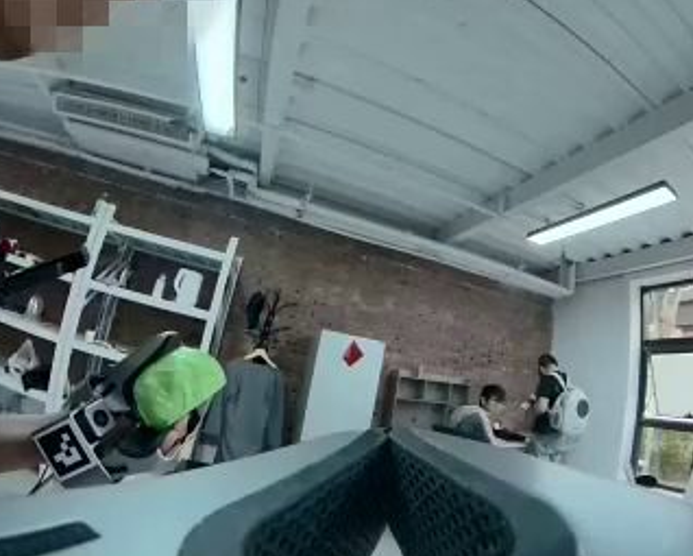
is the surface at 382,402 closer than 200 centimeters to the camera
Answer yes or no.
No
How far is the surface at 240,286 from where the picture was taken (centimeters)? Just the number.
294
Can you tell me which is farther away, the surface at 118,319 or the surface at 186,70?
surface at 118,319
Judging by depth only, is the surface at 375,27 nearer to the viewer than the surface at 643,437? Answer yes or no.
Yes
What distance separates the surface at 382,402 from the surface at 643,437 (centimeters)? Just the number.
292
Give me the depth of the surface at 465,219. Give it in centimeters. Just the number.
303
